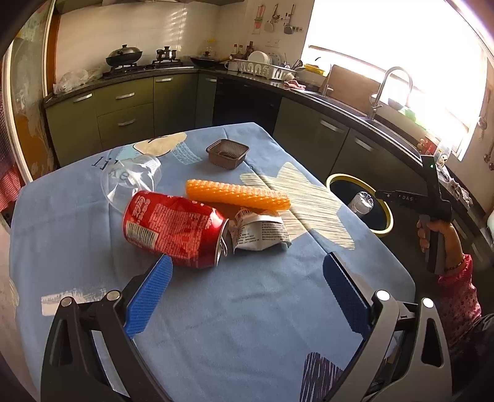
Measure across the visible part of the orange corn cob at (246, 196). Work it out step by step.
Real size ≈ 13.6 cm
Edges: (185, 188), (290, 202)
Size in pixels = √((290 - 185)² + (202 - 188)²) = 106 px
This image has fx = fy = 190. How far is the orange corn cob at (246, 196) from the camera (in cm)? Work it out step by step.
Distance from the camera = focal length · real size / size in pixels = 190 · 13.6 / 106 = 24.4 cm
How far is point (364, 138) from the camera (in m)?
0.66
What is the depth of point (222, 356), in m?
0.14
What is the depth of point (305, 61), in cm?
115.3
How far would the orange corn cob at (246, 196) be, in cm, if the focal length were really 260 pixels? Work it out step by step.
Distance from the camera = focal length · real size / size in pixels = 260 · 13.6 / 106 = 33.4 cm
